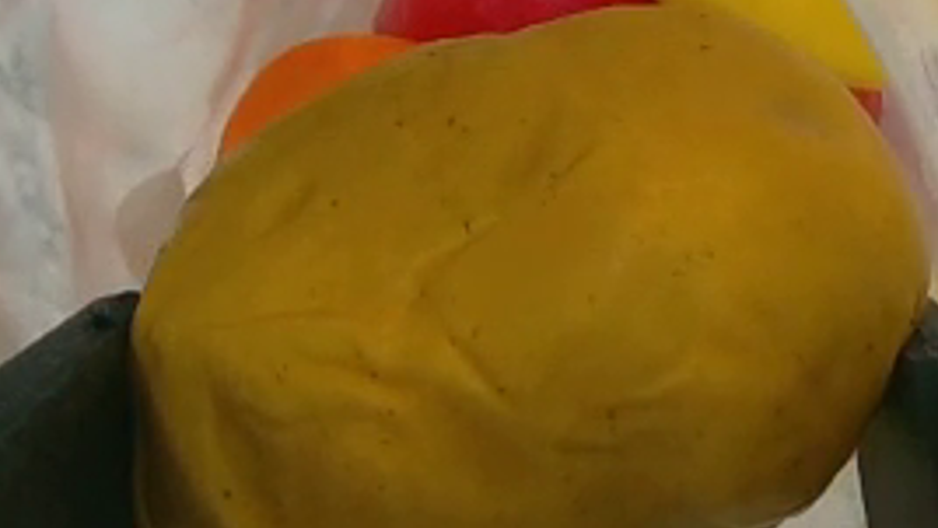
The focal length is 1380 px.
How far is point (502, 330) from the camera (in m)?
0.11
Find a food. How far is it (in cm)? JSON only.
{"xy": [547, 309], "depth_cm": 11.1}
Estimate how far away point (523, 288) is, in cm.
11.2
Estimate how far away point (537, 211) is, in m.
0.12
